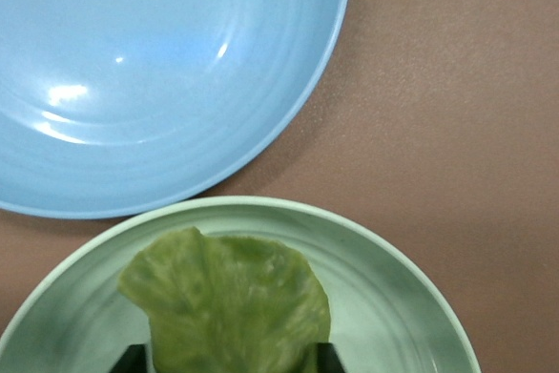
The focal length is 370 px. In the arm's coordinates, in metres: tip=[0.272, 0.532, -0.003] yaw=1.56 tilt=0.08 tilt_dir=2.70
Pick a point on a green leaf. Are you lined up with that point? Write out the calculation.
Green leaf: at (236, 304)
Spot straight below the gripper: (231, 354)
Error right in the picture: about 0.003 m
Error up in the picture: about 0.029 m
Picture right, in the arm's axes = (cos(yaw), sin(yaw)) = (cos(1.56), sin(1.56)) = (0.011, 1.000)
Picture up, in the arm's axes = (-sin(yaw), cos(yaw)) = (-1.000, 0.011)
Move = error right * picture right + error up * picture up = 0.003 * (0.011, 1.000) + 0.029 * (-1.000, 0.011) = (-0.029, 0.003) m
Goal = tip + move = (0.272, 0.532) + (-0.029, 0.003) = (0.243, 0.535) m
Length of the move = sqrt((-0.029)^2 + 0.003^2) = 0.029 m
Lined up (within 0.02 m)? 0.029 >= 0.02, so no
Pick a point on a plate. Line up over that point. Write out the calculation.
Plate: at (99, 104)
Spot straight below the gripper: (231, 354)
Error right in the picture: about -0.052 m
Error up in the picture: about 0.109 m
Picture right, in the arm's axes = (cos(yaw), sin(yaw)) = (cos(1.56), sin(1.56)) = (0.011, 1.000)
Picture up, in the arm's axes = (-sin(yaw), cos(yaw)) = (-1.000, 0.011)
Move = error right * picture right + error up * picture up = -0.052 * (0.011, 1.000) + 0.109 * (-1.000, 0.011) = (-0.110, -0.051) m
Goal = tip + move = (0.272, 0.532) + (-0.110, -0.051) = (0.162, 0.481) m
Length of the move = sqrt((-0.110)^2 + (-0.051)^2) = 0.121 m
Lined up to begin with (within 0.02 m)? 0.121 >= 0.02, so no
